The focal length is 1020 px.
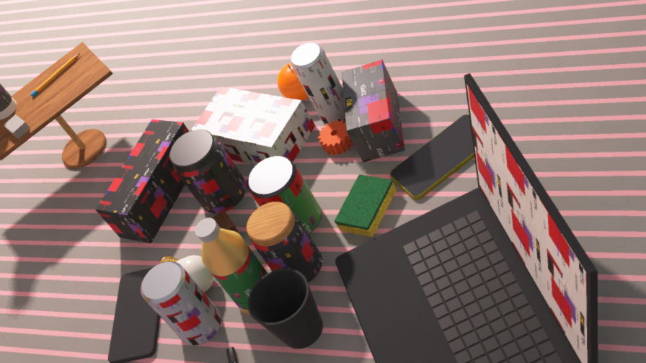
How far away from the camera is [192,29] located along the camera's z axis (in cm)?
189.0

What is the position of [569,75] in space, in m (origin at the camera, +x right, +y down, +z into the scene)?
(0.359, -0.154, 1.485)

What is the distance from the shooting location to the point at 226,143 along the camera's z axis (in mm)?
1593

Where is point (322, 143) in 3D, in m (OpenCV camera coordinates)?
(-0.001, -0.057, 1.547)

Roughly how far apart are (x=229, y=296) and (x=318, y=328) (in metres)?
0.140

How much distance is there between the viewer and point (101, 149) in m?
1.758

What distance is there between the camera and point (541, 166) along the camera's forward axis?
4.596 feet

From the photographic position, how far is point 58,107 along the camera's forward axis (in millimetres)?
1651

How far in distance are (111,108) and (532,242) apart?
35.68 inches

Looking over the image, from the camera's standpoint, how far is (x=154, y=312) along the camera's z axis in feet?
4.853

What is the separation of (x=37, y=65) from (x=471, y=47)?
889 mm

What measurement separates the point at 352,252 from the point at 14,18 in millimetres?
1095

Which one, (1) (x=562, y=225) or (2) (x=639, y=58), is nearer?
(1) (x=562, y=225)

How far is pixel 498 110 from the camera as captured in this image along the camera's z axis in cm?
149.3

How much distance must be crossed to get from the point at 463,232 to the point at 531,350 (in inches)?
8.09

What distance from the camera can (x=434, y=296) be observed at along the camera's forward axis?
131.7 cm

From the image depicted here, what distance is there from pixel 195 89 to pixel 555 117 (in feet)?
2.126

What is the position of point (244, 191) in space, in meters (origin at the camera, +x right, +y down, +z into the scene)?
(-0.121, 0.016, 1.564)

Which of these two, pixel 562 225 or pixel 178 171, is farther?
pixel 178 171

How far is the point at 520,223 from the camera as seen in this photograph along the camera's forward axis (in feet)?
4.058

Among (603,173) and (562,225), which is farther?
(603,173)

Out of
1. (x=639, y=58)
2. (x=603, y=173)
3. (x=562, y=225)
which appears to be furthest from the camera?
(x=639, y=58)

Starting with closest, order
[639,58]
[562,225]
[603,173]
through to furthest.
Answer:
[562,225]
[603,173]
[639,58]
